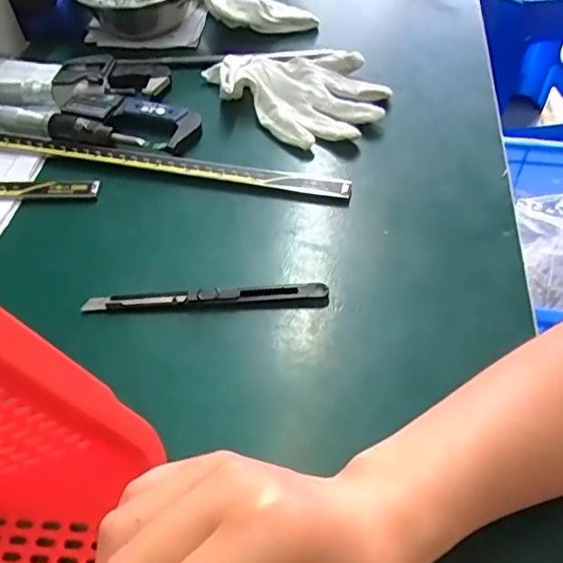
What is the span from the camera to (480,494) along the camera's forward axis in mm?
222

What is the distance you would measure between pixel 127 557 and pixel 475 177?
342mm

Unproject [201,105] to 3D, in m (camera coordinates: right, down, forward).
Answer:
(-0.068, -0.149, 0.479)

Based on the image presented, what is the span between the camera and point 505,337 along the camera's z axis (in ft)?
1.064

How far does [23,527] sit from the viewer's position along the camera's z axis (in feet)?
0.896

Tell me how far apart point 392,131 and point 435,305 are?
16.6 centimetres

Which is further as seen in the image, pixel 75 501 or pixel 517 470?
pixel 75 501

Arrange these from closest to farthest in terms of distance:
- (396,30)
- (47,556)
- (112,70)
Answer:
(47,556)
(112,70)
(396,30)

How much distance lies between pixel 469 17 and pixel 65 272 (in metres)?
0.411

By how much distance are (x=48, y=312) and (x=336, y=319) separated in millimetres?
180

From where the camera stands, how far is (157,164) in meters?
0.418

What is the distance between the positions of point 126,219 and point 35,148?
0.337 ft

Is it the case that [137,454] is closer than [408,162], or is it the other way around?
[137,454]

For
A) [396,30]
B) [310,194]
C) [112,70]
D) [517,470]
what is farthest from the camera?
[396,30]

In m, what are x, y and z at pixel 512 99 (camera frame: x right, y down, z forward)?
(0.606, -0.477, 1.482)

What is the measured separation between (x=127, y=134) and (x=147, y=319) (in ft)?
0.546

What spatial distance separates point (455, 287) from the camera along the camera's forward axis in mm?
351

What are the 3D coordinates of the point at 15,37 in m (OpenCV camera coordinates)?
(-0.241, -0.221, 0.512)

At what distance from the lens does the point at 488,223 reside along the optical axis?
0.382m

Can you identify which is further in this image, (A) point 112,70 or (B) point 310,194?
(A) point 112,70

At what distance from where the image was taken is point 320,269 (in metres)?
0.364

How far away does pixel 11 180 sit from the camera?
1.375ft

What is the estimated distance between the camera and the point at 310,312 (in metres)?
0.342
